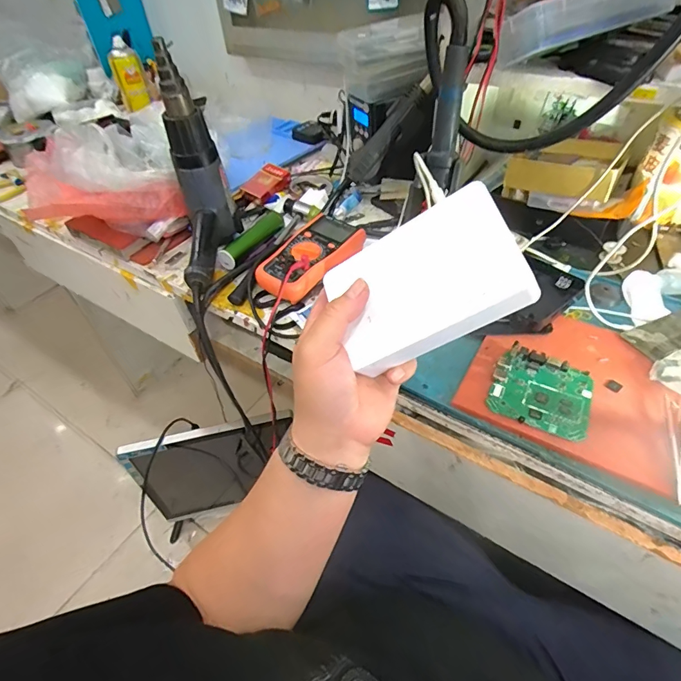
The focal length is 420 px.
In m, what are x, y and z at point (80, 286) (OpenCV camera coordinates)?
(-0.580, -0.121, 0.942)

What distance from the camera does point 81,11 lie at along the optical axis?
3.496 feet

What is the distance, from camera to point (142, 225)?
2.421 ft

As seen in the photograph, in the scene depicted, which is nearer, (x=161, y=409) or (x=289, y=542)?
(x=289, y=542)

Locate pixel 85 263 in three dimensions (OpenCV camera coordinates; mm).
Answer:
(-514, -155, 852)

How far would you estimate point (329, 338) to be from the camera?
0.295 m

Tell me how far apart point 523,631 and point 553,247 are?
1.763 ft

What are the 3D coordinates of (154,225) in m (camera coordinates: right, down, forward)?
(-0.327, -0.201, 0.742)

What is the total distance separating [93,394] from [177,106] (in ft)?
4.582

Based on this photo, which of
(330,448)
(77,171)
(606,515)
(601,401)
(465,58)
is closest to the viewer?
(330,448)

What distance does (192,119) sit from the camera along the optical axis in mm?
603

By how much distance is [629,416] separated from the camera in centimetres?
44.5

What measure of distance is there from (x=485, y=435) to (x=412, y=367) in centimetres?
18.8

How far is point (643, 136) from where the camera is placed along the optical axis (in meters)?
0.661

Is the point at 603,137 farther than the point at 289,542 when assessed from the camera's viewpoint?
Yes

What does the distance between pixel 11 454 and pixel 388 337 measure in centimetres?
174.1

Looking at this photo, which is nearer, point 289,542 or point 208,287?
point 289,542

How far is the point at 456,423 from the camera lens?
0.480m

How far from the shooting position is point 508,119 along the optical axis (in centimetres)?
81.8

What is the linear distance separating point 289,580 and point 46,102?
1469mm

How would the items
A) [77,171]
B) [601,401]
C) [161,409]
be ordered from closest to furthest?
1. [601,401]
2. [77,171]
3. [161,409]

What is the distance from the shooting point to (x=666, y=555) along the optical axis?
1.268ft

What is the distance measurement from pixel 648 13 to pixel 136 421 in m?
1.755
